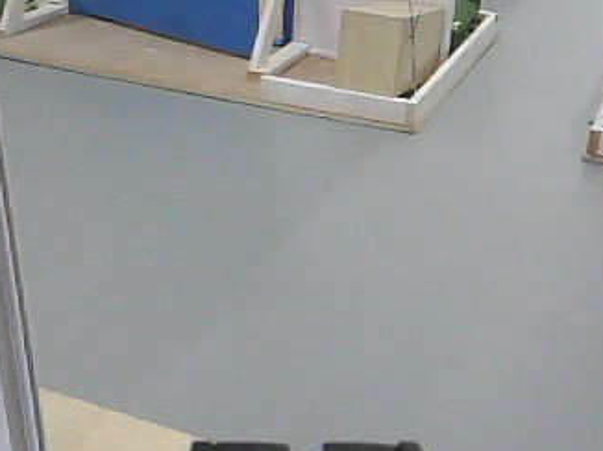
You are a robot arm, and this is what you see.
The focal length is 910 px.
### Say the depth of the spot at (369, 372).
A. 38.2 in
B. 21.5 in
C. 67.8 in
C

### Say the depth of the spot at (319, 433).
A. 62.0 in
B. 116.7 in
A

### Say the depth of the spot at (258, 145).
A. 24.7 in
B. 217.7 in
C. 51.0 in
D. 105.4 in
D

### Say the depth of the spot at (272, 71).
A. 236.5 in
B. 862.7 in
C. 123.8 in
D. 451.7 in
C

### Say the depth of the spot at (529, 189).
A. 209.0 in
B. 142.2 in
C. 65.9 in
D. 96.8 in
D

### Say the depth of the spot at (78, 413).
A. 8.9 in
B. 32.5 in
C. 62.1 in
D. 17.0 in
C

